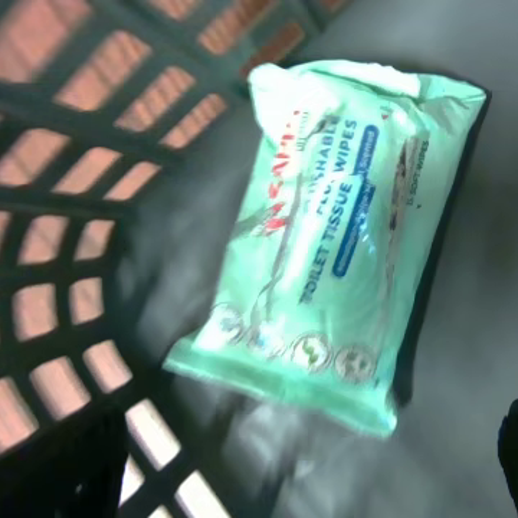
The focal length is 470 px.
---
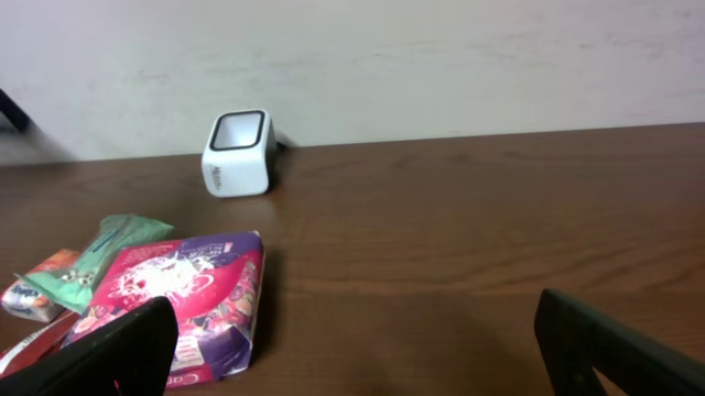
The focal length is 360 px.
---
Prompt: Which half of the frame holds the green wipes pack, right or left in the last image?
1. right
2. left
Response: 2. left

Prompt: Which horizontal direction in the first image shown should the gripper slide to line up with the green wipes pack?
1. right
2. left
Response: 1. right

